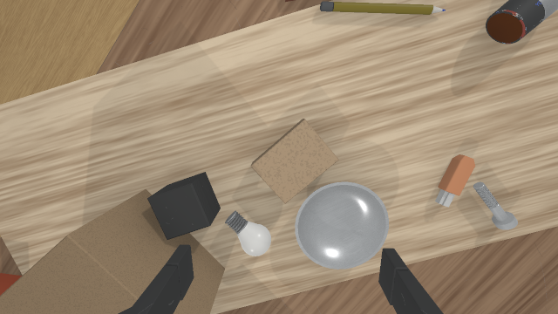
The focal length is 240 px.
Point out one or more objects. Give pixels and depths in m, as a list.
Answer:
- bowl (342, 225): 0.261 m
- plug (454, 179): 0.241 m
- bolt (499, 215): 0.249 m
- pen (379, 8): 0.217 m
- cube (185, 206): 0.214 m
- box (294, 160): 0.229 m

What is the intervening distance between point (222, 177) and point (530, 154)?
0.33 metres

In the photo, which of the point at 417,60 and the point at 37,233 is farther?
the point at 37,233

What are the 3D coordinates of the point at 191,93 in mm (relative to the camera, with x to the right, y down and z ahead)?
(-87, -63, 238)

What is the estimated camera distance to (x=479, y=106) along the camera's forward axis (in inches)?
9.52

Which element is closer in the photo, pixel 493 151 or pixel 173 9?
pixel 173 9

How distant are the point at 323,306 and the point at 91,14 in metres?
1.18

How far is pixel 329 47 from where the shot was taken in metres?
0.23

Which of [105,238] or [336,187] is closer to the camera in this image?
[105,238]

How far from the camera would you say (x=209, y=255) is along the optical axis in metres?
0.27

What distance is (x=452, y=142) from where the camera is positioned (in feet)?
0.82

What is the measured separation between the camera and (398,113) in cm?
24.3

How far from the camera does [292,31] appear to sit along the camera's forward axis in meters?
0.23

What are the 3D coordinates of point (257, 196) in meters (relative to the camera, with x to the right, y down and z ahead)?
(-0.023, 0.043, 0.258)

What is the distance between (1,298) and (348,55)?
33.6 cm

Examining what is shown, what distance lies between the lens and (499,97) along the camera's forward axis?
0.24 m

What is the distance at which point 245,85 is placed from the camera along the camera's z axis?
0.776ft

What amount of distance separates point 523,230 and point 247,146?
1.057 feet
